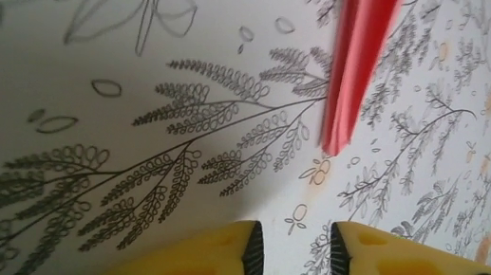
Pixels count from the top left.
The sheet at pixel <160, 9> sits 63mm from the gripper's fingertips.
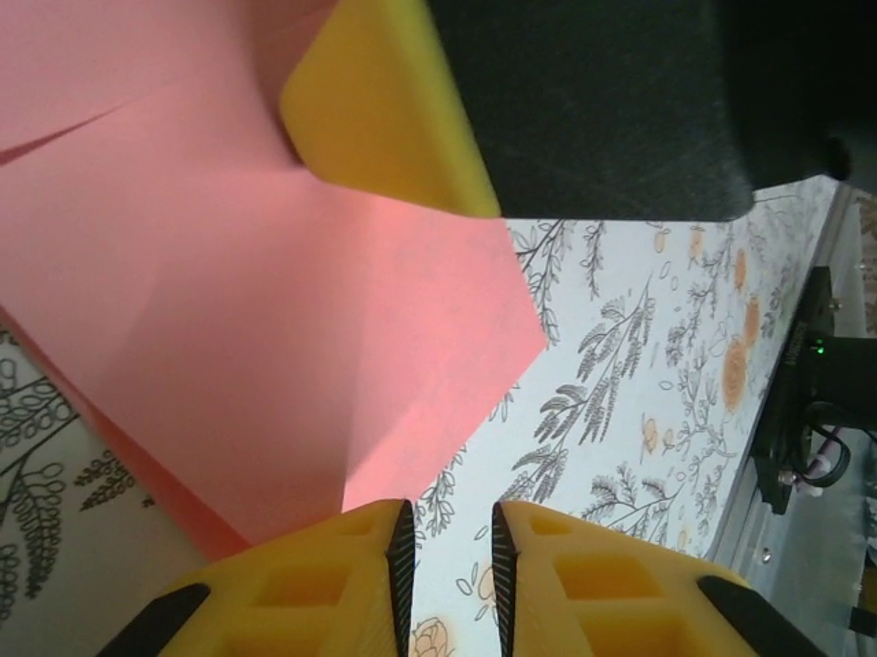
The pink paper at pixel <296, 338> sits 43mm from the gripper's fingertips.
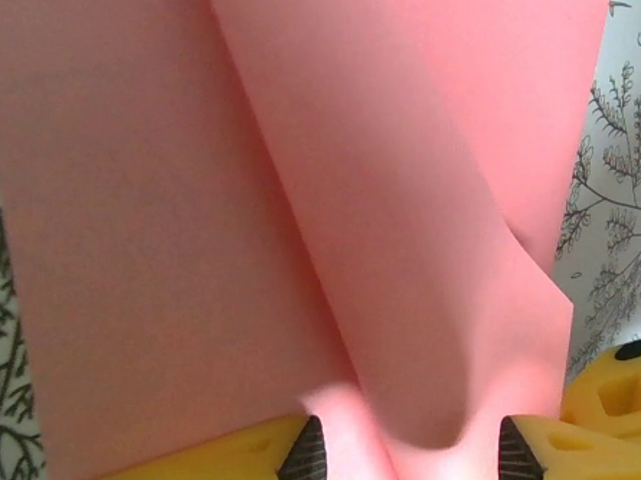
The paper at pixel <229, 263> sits 43mm from the gripper's fingertips.
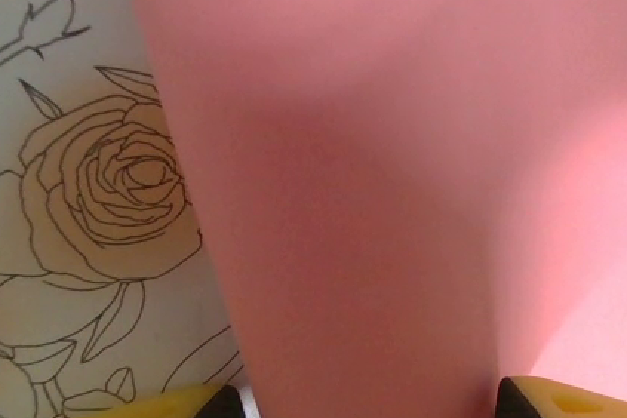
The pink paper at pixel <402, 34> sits 58mm from the gripper's fingertips.
